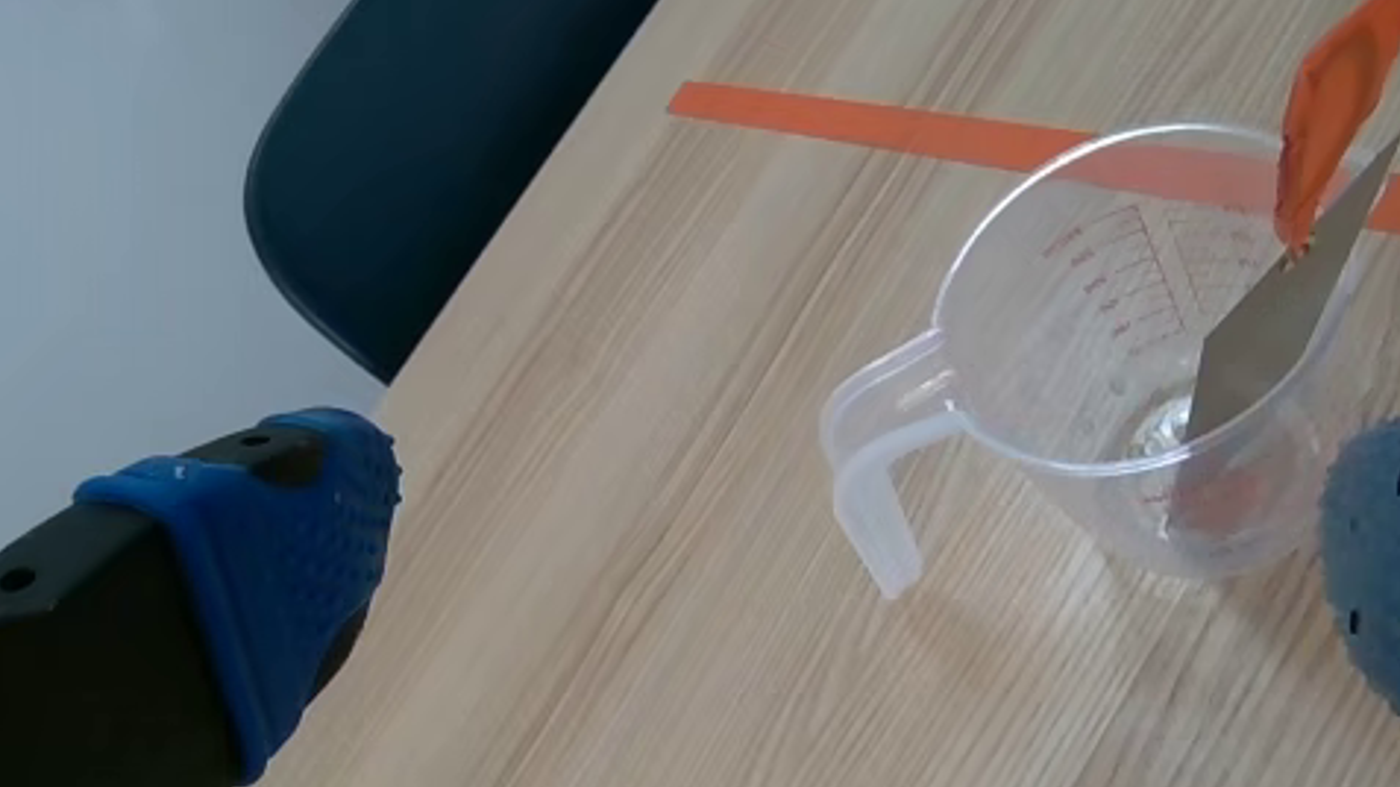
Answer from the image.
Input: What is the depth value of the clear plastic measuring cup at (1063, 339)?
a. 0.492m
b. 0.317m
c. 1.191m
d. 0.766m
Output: b. 0.317m
